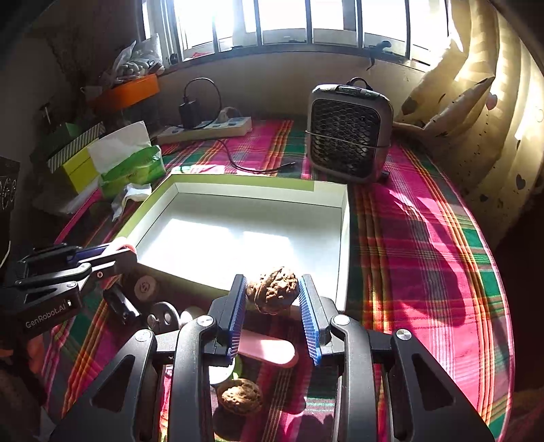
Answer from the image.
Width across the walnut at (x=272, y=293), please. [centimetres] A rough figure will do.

3 centimetres

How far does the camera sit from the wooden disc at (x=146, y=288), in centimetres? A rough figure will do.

17 centimetres

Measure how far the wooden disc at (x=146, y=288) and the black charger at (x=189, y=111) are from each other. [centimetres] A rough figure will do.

44 centimetres

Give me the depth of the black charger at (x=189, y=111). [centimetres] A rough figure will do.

43 centimetres

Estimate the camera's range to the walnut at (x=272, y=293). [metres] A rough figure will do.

0.11 metres

